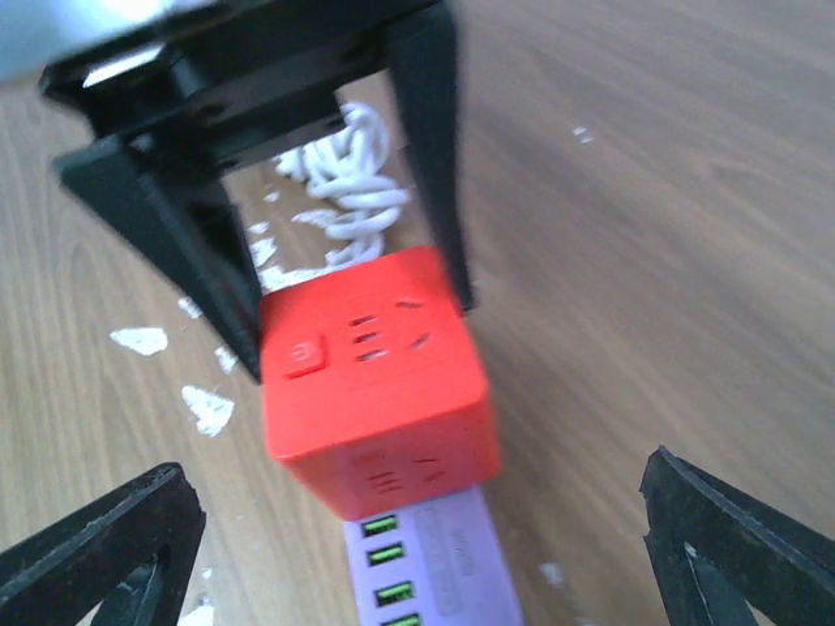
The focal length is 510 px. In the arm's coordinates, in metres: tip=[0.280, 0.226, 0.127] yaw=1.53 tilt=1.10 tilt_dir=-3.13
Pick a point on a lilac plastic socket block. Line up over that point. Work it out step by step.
Lilac plastic socket block: at (453, 567)
Going straight down, the gripper lands at: (453, 573)
Error right in the image ≈ 0.000 m
Error up in the image ≈ 0.002 m
Image right, in the arm's axes = (cos(yaw), sin(yaw)) = (cos(1.53), sin(1.53)) = (0.041, 0.999)
Image up, in the arm's axes = (-sin(yaw), cos(yaw)) = (-0.999, 0.041)
Move = error right × image right + error up × image up = 0.000 × (0.041, 0.999) + 0.002 × (-0.999, 0.041) = (-0.002, 0.000) m
New position = tip + move = (0.280, 0.226) + (-0.002, 0.000) = (0.278, 0.226) m
Length of the move = √((-0.002)² + 0.000²) = 0.002 m
Lined up to begin with (within 0.02 m)? 0.002 < 0.02, so yes
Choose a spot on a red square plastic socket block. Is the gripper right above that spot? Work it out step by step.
Red square plastic socket block: at (379, 414)
Going straight down, the gripper lands at: (453, 573)
Error right in the image ≈ -0.013 m
Error up in the image ≈ 0.027 m
Image right, in the arm's axes = (cos(yaw), sin(yaw)) = (cos(1.53), sin(1.53)) = (0.041, 0.999)
Image up, in the arm's axes = (-sin(yaw), cos(yaw)) = (-0.999, 0.041)
Move = error right × image right + error up × image up = -0.013 × (0.041, 0.999) + 0.027 × (-0.999, 0.041) = (-0.028, -0.012) m
New position = tip + move = (0.280, 0.226) + (-0.028, -0.012) = (0.252, 0.214) m
Length of the move = √((-0.028)² + (-0.012)²) = 0.030 m
Lined up (within 0.02 m)? 0.030 ≥ 0.02, so no
